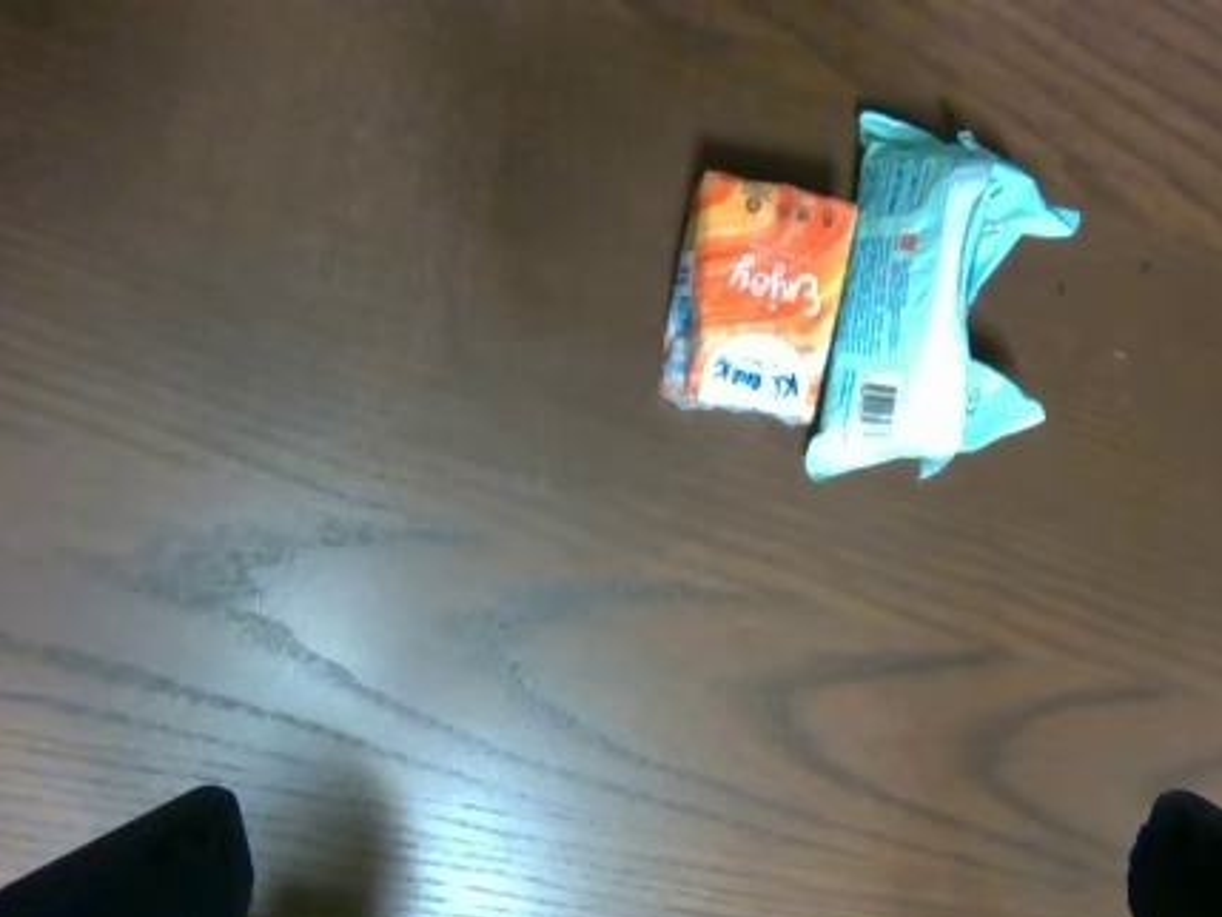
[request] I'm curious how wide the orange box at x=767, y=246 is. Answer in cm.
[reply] 5.3 centimetres or so.
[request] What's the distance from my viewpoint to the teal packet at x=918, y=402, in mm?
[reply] The camera is 314 millimetres from the teal packet at x=918, y=402.
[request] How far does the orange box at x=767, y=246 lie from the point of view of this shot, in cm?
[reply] 29.7 centimetres, roughly.
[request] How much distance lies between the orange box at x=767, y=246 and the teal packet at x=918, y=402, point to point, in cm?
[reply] roughly 7.3 centimetres
